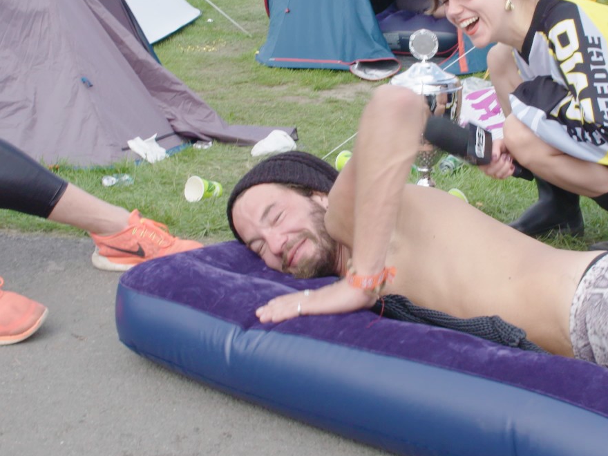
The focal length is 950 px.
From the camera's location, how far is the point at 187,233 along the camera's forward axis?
387cm

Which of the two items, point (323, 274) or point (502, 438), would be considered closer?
point (502, 438)

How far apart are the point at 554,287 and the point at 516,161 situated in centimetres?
107

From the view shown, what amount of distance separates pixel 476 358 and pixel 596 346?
1.04 feet

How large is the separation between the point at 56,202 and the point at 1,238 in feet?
2.86

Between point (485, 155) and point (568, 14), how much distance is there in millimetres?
551

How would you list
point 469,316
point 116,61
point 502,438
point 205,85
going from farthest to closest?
1. point 205,85
2. point 116,61
3. point 469,316
4. point 502,438

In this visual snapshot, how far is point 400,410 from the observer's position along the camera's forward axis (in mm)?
2149

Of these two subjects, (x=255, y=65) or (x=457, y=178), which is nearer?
(x=457, y=178)

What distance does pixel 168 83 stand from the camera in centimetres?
558

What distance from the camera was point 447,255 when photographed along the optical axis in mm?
2377

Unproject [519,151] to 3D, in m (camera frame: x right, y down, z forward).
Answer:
(0.73, -0.26, 3.16)

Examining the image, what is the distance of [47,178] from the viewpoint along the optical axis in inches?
122

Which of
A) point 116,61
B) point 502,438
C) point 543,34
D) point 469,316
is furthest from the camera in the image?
point 116,61

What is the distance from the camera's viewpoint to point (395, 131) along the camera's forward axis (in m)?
2.09

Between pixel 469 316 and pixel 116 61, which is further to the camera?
pixel 116 61

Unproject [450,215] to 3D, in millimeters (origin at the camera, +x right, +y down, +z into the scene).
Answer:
(371, -30, 2370)

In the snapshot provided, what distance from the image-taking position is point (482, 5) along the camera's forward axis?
9.89ft

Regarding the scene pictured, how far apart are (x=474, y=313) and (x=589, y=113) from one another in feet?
2.93

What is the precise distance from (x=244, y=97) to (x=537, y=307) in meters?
4.68

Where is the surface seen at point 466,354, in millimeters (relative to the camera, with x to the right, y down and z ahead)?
(370, 287, 2142)

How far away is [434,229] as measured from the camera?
7.79 ft

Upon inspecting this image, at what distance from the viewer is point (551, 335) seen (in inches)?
91.1
